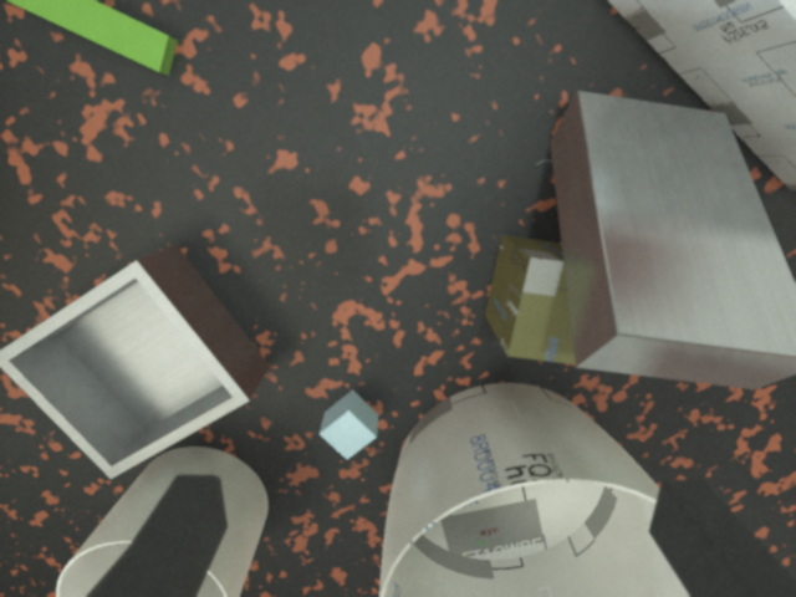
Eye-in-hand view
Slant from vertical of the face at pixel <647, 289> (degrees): 43 deg
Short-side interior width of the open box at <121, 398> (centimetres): 6.8 centimetres
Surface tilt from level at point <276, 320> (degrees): 0 deg
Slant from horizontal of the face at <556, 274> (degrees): 0 deg
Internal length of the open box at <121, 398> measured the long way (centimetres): 7.6 centimetres
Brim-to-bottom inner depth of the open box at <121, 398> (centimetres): 3.0 centimetres
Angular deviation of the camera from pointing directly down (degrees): 18 deg
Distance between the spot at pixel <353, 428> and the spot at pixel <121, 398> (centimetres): 13.0 centimetres
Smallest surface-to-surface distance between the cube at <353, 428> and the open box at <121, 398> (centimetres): 4.1 centimetres
